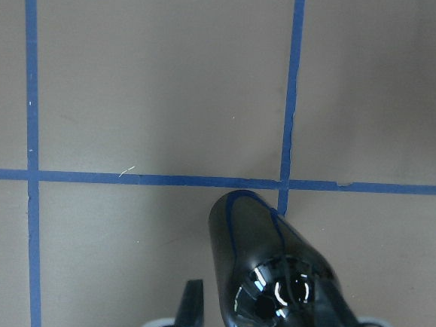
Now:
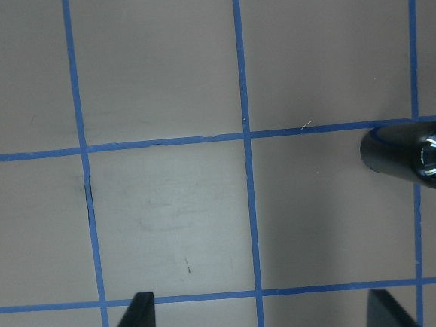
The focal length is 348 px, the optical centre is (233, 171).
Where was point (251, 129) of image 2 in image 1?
[40, 168]
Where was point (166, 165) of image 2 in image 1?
out of view
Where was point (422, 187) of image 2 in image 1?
hidden
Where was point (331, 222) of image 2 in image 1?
[151, 313]
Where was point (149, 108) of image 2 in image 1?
out of view
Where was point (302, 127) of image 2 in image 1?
[120, 174]
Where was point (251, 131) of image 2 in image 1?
[41, 170]
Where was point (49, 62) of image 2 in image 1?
out of view
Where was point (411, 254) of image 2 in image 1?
out of view
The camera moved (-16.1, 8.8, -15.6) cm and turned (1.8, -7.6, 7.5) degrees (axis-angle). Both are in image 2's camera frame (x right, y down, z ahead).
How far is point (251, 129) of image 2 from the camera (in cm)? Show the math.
Match in image 1: (40, 168)
Lens distortion: small
With the camera's turn undone = (40, 168) rotated by (-1.8, 7.6, -7.5) degrees = (98, 200)
Disparity in x = 98 − 251 = -153 px
Pixels from centre = 98 − 233 = -135 px
Depth = (focal length × move right − pixels from centre × move ahead) / disparity = (348 × (-16.1) − (-135) × (-15.6)) / (-153) = (-5602.8 − 2106) / (-153) = -7708.8 / (-153) = 50.4 cm
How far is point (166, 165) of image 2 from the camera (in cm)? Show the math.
Match in image 1: out of view, so can't triangulate
Estimated depth ≈ 51.2 cm
